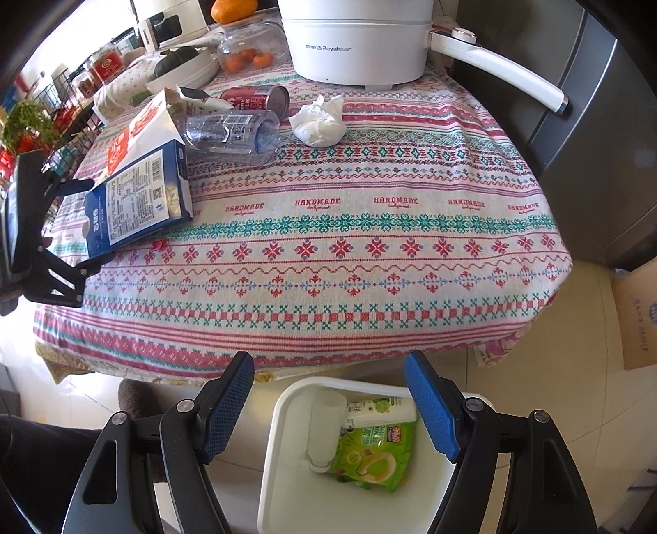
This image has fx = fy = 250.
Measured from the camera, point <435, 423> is 7.3 cm away.
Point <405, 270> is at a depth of 18.7 cm.
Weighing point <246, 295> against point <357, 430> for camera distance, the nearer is point <246, 295>.
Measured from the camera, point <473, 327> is 17.1 cm away.
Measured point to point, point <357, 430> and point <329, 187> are 37.9 cm apart.
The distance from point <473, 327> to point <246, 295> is 18.0 cm.
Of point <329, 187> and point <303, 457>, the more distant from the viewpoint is point <303, 457>.
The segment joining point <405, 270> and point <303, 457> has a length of 35.8 cm.
